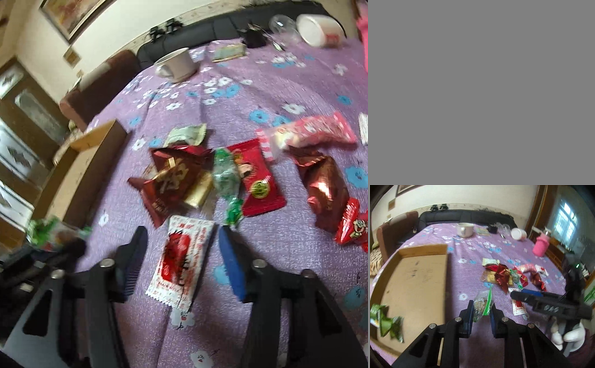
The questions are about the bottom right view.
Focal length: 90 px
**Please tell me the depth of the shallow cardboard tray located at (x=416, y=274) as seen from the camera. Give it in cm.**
17.9 cm.

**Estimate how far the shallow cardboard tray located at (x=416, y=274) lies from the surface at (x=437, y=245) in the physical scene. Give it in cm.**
11.3 cm.

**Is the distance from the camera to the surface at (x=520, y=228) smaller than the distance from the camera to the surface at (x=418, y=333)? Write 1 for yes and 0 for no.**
0

